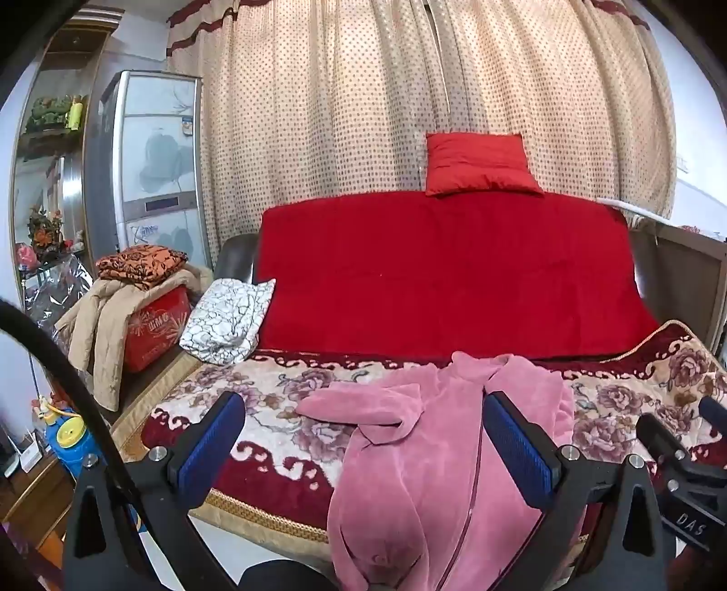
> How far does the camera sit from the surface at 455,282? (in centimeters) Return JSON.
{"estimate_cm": 76.8}
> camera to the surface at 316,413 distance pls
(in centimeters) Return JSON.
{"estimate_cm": 50.0}
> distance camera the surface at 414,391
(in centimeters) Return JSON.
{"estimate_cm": 52.0}
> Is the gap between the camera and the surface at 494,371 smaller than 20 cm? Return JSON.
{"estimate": false}
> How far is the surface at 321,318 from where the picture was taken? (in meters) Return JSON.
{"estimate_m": 0.839}
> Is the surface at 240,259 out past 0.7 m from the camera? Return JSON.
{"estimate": true}
